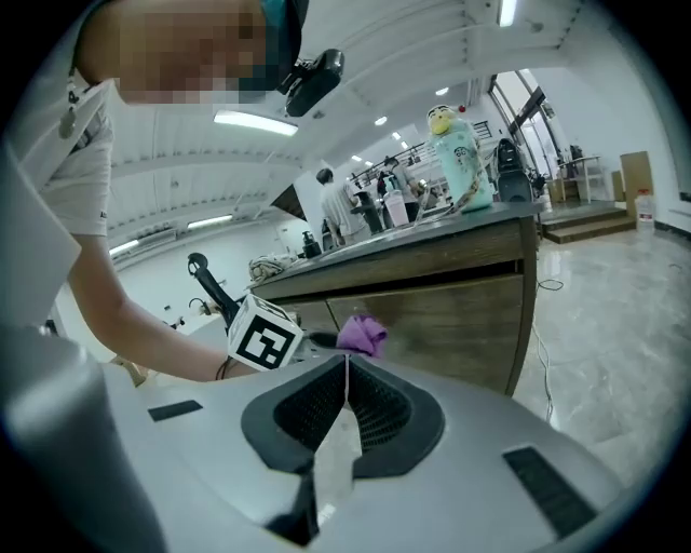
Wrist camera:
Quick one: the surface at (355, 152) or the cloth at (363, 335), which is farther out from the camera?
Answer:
The surface at (355, 152).
